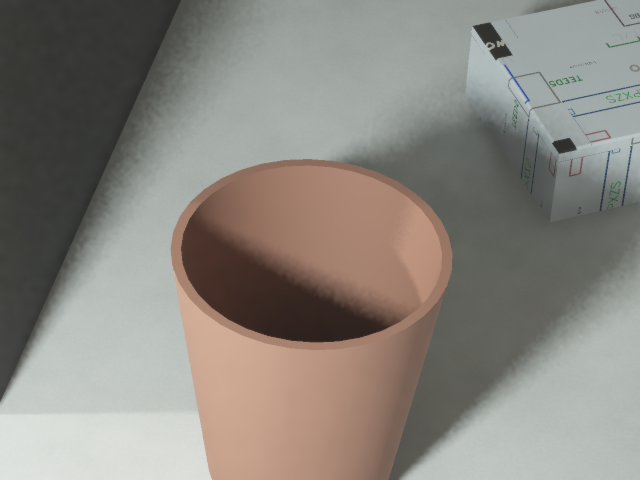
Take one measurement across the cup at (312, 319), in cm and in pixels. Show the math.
True size ~ 7.3 cm
Edges: (182, 319), (436, 319)
Size in pixels = 436 - 182 = 254 px
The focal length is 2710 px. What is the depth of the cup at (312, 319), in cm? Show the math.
Distance from the camera = focal length * true size / size in pixels = 2710 * 7.3 / 254 = 77.9 cm
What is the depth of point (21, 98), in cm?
80.8
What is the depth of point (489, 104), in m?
0.954
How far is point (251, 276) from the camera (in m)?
0.824
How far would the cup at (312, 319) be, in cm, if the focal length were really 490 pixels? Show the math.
Distance from the camera = focal length * true size / size in pixels = 490 * 7.3 / 254 = 14.1 cm
